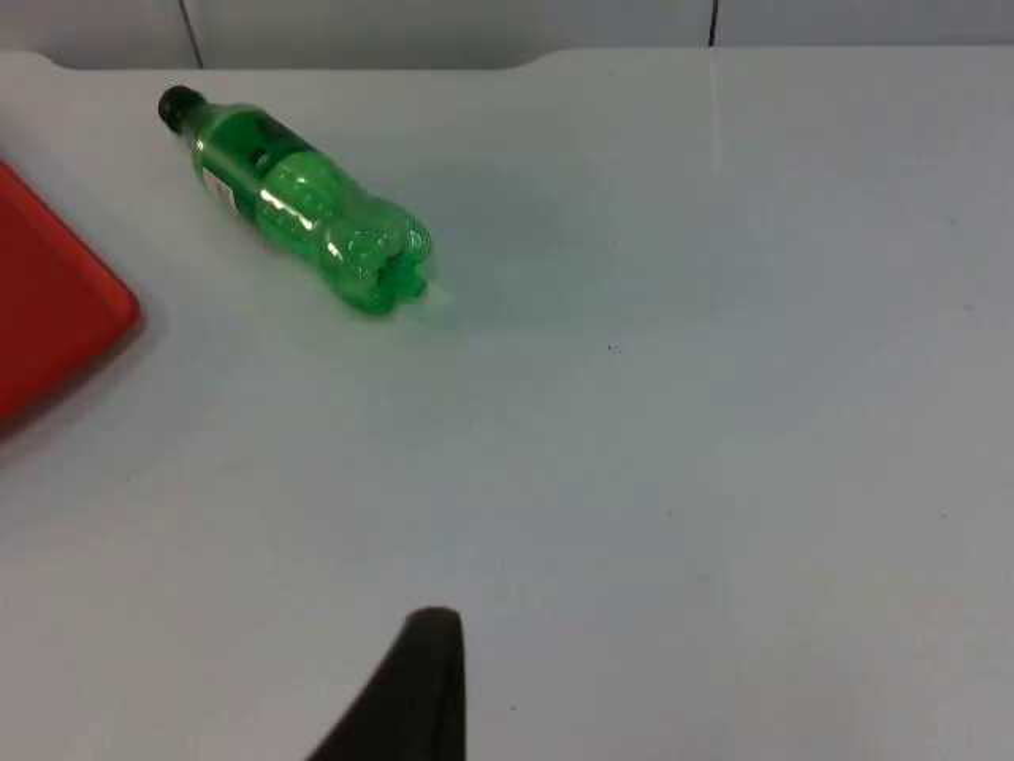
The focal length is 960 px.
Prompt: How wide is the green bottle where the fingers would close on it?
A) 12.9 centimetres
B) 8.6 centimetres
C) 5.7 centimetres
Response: C

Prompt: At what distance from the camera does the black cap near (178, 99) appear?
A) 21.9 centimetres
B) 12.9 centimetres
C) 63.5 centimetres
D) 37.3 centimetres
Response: C

